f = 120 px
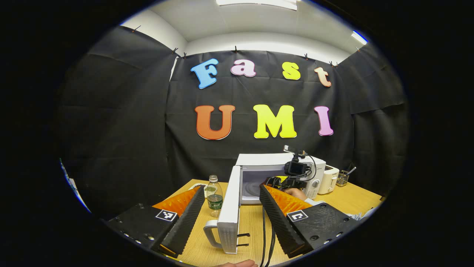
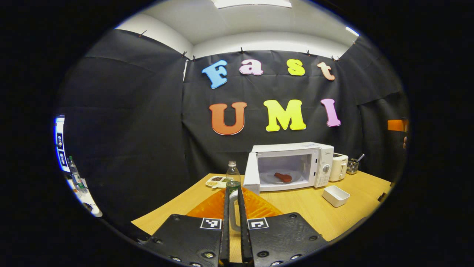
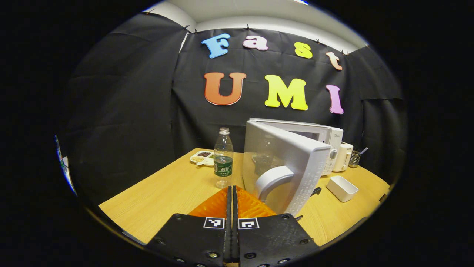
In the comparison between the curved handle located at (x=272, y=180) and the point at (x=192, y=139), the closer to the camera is the curved handle located at (x=272, y=180).
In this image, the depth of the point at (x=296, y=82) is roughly 753 mm.
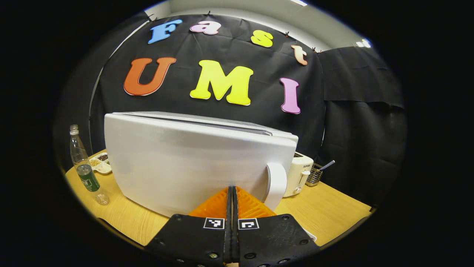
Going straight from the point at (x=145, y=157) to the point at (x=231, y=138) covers 124 mm.
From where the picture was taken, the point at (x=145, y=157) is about 126 mm away.
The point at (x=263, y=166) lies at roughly 152 mm from the camera.
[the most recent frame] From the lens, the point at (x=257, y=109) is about 673 mm away.
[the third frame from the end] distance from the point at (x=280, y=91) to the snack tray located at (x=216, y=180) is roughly 941 mm
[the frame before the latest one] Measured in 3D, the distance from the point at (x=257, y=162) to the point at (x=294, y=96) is 764 mm.
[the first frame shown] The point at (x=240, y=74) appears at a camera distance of 910 mm.
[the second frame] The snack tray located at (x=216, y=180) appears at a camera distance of 648 mm.
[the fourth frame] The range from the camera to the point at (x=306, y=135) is 764 mm.
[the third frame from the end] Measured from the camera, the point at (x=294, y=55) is 883 mm away.
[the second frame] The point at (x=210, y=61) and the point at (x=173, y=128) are 867 mm apart.
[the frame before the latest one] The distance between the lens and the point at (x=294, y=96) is 771 mm.
